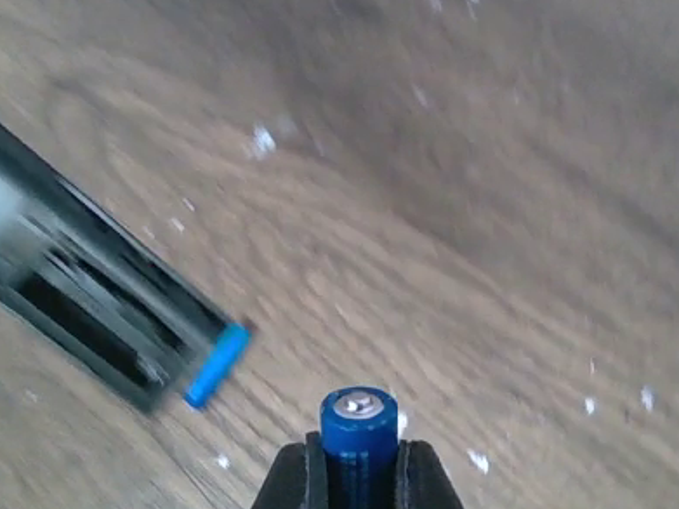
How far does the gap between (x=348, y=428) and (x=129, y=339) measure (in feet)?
0.380

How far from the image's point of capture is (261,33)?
389 millimetres

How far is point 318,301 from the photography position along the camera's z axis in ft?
1.079

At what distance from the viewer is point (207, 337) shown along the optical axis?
0.189 m

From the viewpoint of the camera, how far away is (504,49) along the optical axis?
0.347m

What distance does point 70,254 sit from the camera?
0.180m

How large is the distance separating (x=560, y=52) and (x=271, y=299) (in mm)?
192

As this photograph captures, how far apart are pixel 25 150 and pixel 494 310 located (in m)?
0.205

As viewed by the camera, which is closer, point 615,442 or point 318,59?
point 615,442

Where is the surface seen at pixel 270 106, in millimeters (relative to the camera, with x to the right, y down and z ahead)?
(-37, -81, 371)

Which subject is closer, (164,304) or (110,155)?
(164,304)

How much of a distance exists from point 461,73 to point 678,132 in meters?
0.111

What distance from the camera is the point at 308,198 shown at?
0.348 meters

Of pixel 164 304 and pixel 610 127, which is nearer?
pixel 164 304

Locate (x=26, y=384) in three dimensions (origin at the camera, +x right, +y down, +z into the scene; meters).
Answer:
(-0.159, 0.066, 0.355)

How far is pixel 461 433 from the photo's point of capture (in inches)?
11.54

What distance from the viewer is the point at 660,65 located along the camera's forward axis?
32.2 centimetres

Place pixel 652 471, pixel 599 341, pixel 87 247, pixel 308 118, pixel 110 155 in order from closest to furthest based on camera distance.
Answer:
pixel 87 247
pixel 652 471
pixel 599 341
pixel 308 118
pixel 110 155

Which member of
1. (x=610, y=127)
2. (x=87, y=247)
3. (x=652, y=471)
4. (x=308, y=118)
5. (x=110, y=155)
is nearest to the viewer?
(x=87, y=247)

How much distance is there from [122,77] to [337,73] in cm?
13.2

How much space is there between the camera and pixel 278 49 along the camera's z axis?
1.254 ft

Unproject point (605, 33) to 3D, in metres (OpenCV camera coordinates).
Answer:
(0.136, -0.113, 0.335)
